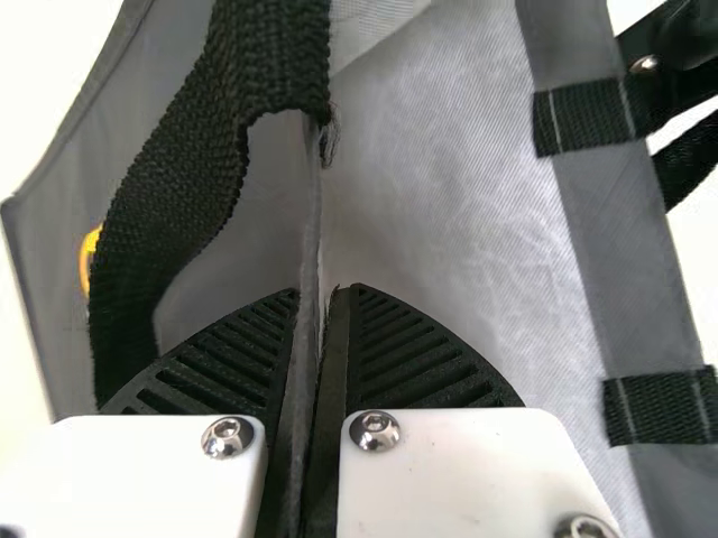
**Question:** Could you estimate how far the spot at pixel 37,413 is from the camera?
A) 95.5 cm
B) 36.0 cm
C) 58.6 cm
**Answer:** B) 36.0 cm

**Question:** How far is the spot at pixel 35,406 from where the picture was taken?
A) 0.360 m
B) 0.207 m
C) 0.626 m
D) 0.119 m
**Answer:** A) 0.360 m

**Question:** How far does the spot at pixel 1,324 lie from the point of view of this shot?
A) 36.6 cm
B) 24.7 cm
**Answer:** A) 36.6 cm

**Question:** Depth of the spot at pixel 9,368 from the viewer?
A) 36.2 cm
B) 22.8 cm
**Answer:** A) 36.2 cm

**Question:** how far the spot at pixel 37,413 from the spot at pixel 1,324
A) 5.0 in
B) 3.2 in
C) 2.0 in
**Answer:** B) 3.2 in

